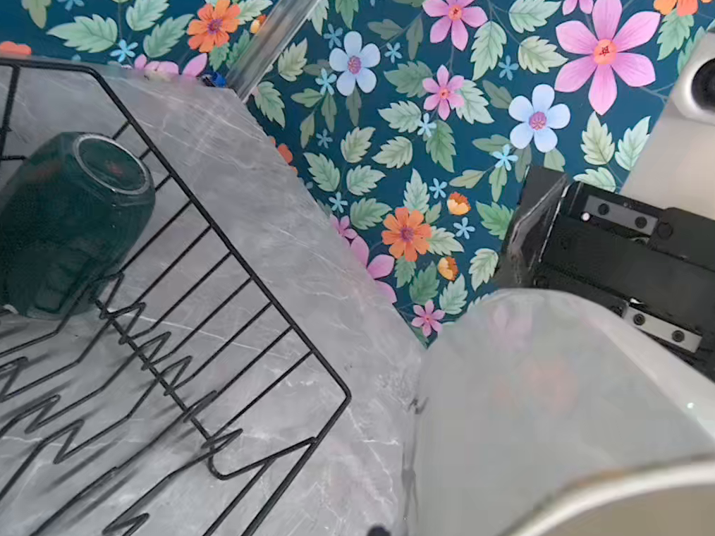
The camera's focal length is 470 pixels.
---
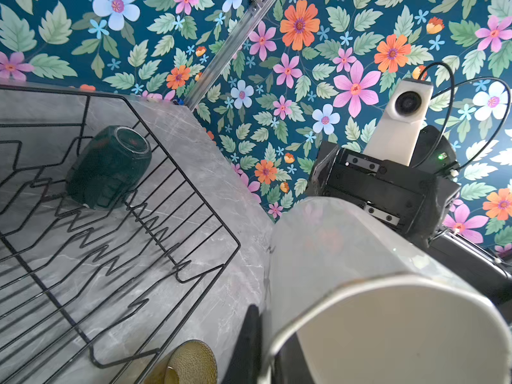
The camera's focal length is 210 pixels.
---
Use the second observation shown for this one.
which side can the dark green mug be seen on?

Left.

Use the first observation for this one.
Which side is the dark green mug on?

Left.

